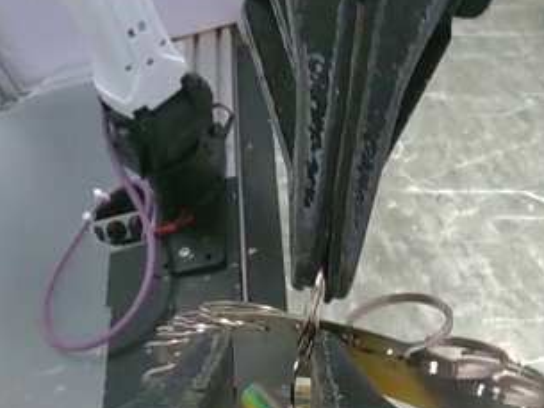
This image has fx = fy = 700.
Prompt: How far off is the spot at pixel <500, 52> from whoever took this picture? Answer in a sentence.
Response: The camera is 740 millimeters from the spot at pixel <500, 52>.

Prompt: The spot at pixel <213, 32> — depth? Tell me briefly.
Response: Roughly 911 millimeters from the viewpoint.

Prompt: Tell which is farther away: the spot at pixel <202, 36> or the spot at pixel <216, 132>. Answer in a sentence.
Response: The spot at pixel <202, 36> is the more distant one.

